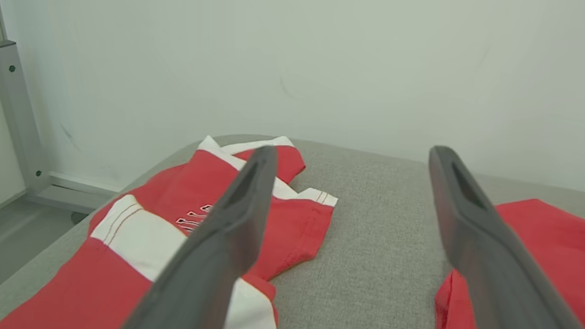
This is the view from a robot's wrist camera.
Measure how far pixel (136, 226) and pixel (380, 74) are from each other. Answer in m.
Approx. 0.423 meters.
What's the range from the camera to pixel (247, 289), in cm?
Approx. 25.1 centimeters.
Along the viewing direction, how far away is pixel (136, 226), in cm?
Approx. 28.3 centimeters.
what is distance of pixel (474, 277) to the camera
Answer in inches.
Approx. 3.0 inches.
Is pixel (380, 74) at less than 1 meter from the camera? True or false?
True.
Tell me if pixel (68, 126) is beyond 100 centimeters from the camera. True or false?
False.
